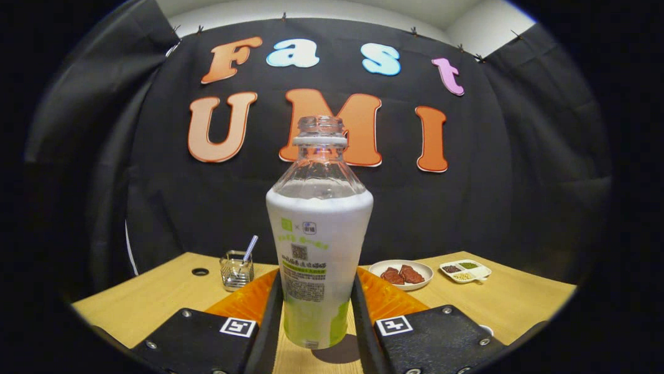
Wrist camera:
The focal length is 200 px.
| the divided dish @ [465, 271] z-depth (centimetres) | 49.8 |
| distance between the bottle @ [318, 252] and the divided dish @ [465, 271] (centimetres) | 65.7 |
| the bottle @ [318, 252]-the surface at [211, 261] closer to camera | bottle @ [318, 252] |
